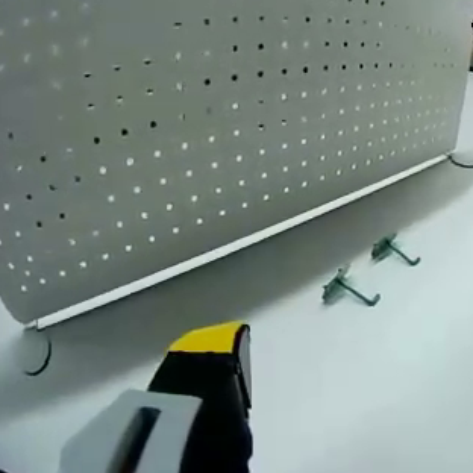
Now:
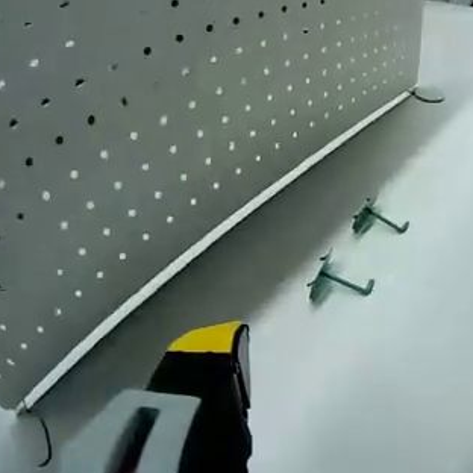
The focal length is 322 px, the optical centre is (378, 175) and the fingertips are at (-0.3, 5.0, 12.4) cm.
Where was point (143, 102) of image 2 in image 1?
[197, 121]
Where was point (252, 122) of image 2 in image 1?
[286, 158]
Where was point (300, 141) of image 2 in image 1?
[326, 185]
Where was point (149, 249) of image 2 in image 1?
[176, 240]
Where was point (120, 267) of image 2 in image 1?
[147, 247]
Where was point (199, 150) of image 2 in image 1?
[235, 172]
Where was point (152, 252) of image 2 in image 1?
[178, 244]
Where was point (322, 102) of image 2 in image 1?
[351, 154]
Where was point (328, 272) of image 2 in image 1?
[343, 281]
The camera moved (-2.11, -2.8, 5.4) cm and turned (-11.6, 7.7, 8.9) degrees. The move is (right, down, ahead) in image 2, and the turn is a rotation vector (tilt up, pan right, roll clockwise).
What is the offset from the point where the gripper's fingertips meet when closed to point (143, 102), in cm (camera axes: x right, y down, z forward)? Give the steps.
Match in image 1: (197, 121)
Lens distortion: too large to triangulate
Estimated depth ≈ 16.9 cm
Right of the camera ≈ -15.8 cm
Down from the camera ≈ -4.9 cm
From the fingertips = (right, down, depth) - fingertips = (-15.8, -4.9, 16.9) - (-0.3, 5.0, 12.4) = (-15.5, -9.9, 4.5) cm
Would closing now pinch that exact spot? no
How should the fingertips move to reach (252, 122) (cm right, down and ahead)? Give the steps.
Match in image 1: (286, 158)
Lens distortion: too large to triangulate
Estimated depth ≈ 26.7 cm
Right of the camera ≈ -11.2 cm
Down from the camera ≈ -4.7 cm
From the fingertips = (right, down, depth) - fingertips = (-11.2, -4.7, 26.7) - (-0.3, 5.0, 12.4) = (-10.9, -9.7, 14.3) cm
Would closing now pinch that exact spot? no
